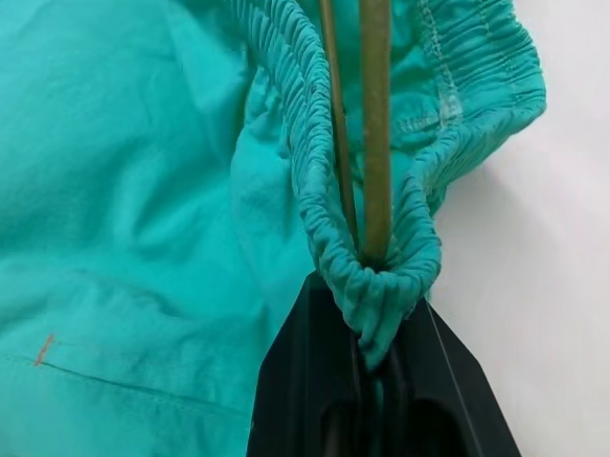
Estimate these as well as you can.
how far away is the point at (62, 158) from the camera in this shot 0.141 metres from the camera.
depth from camera for the point at (148, 133) The depth is 0.145 metres.
How much distance separates the camera from the point at (61, 104)? It's roughly 0.150 metres from the lens.
